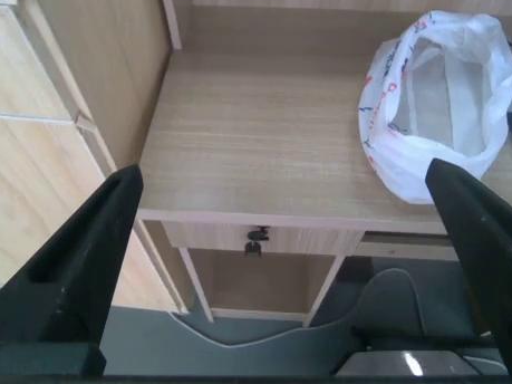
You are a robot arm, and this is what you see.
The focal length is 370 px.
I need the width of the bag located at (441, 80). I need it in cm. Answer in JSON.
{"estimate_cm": 18.8}
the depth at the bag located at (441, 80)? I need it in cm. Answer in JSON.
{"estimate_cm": 58.6}
